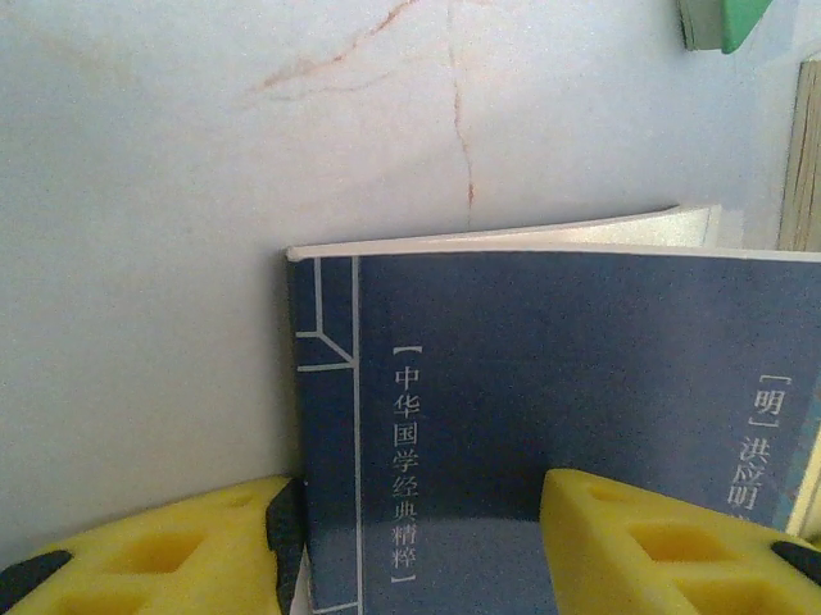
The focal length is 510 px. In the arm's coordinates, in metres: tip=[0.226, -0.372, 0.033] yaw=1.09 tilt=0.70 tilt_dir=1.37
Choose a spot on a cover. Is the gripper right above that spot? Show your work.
Cover: pixel (552, 386)
Spot straight below the gripper: (420, 491)
Error right in the image ≈ 0.018 m
Error up in the image ≈ 0.022 m
Image right, in the arm's axes = (cos(yaw), sin(yaw)) = (cos(1.09), sin(1.09)) = (0.462, 0.887)
Image up, in the arm's axes = (-sin(yaw), cos(yaw)) = (-0.887, 0.462)
Move = error right · image right + error up · image up = 0.018 · (0.462, 0.887) + 0.022 · (-0.887, 0.462) = (-0.011, 0.026) m
Target = tip + move = (0.226, -0.372) + (-0.011, 0.026) = (0.215, -0.346) m
Length of the move = √((-0.011)² + 0.026²) = 0.028 m
Lined up (within 0.02 m)? 0.028 ≥ 0.02, so no
